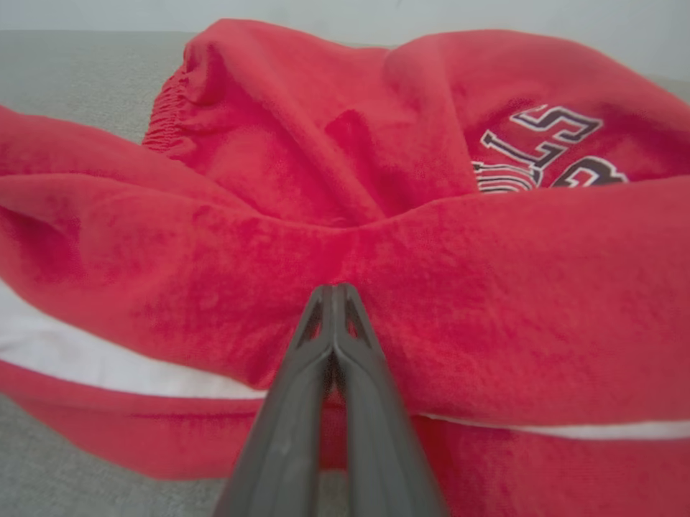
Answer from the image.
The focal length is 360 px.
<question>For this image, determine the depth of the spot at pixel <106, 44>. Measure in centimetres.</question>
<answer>25.7 cm</answer>
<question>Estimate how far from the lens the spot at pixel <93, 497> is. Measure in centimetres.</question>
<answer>8.9 cm</answer>
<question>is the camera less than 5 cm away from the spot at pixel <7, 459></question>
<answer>No</answer>
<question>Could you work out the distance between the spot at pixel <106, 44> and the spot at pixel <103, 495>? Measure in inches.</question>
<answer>11.9 in</answer>
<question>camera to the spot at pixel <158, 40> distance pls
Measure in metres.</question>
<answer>0.271 m</answer>
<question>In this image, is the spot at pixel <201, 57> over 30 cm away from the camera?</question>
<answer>No</answer>
